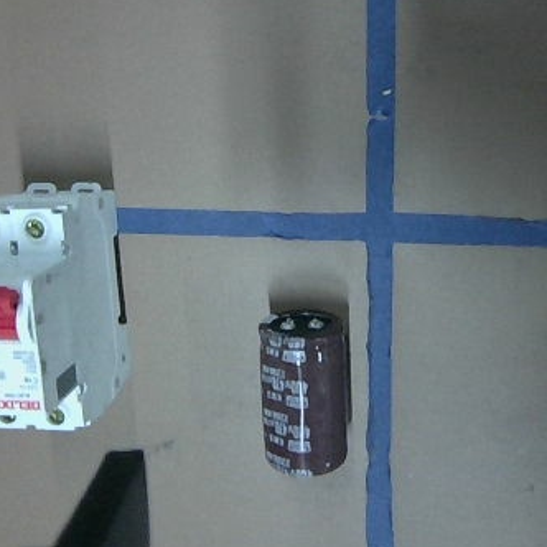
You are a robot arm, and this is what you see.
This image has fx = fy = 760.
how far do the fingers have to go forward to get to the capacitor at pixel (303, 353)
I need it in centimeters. Estimated 9.8 centimeters.
